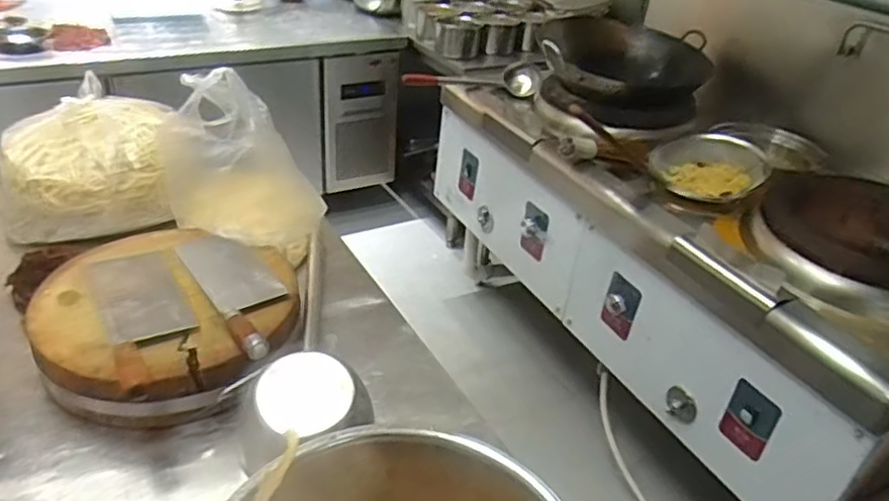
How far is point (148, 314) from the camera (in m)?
0.891
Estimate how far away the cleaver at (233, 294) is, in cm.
95.2
